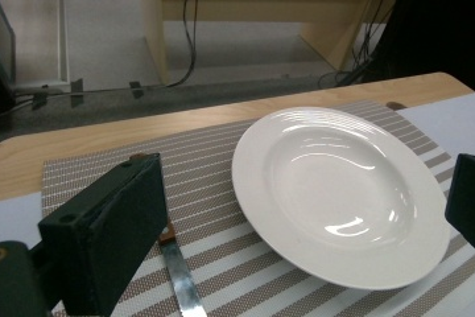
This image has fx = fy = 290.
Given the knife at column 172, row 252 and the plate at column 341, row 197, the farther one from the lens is the plate.
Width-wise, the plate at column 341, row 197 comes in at 8 inches.
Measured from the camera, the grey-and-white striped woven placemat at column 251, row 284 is 9 inches away.
